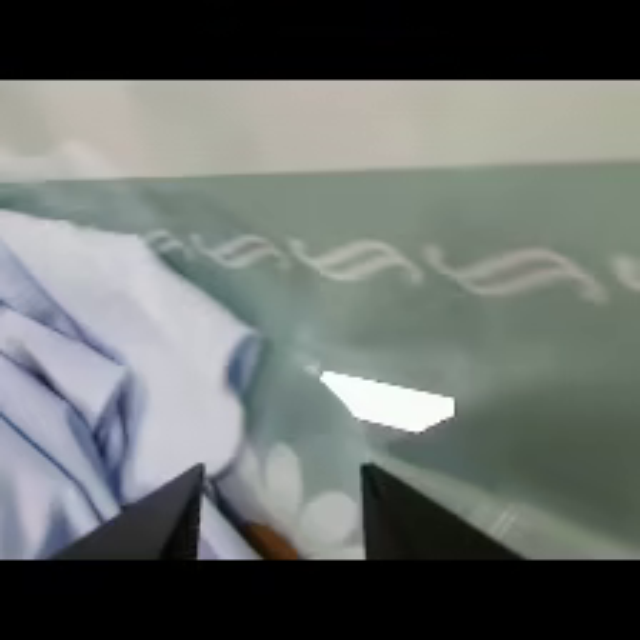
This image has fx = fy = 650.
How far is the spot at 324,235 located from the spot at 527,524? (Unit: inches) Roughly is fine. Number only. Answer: 3
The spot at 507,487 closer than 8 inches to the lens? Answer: Yes.
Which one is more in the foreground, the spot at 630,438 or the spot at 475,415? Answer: spot at 630,438
